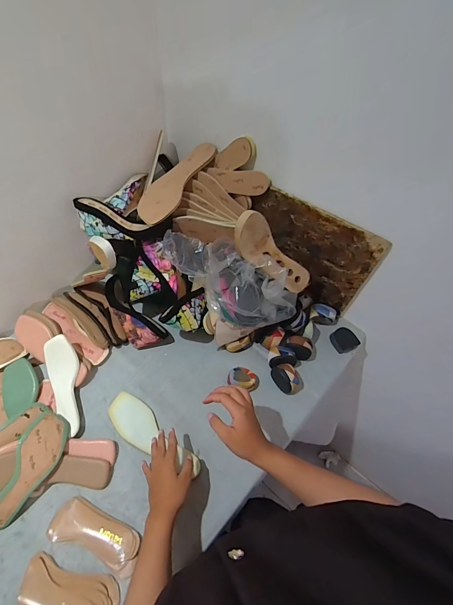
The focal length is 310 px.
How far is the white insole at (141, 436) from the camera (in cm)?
66.2
